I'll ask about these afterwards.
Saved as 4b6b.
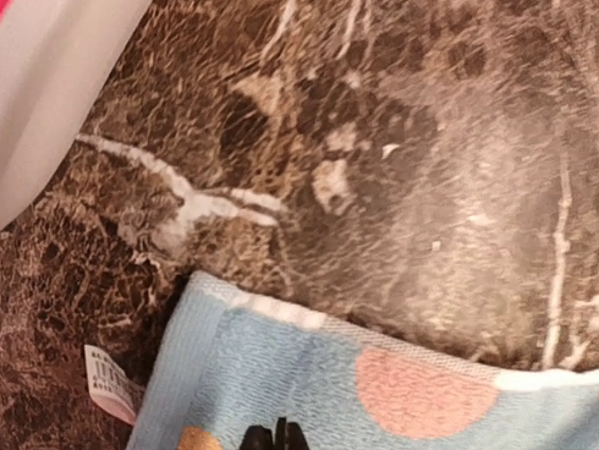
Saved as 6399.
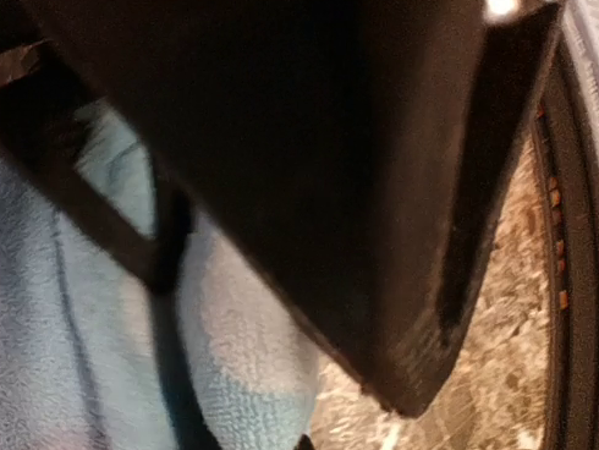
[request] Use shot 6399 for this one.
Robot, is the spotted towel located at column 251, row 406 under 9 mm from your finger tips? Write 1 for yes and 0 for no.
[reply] 0
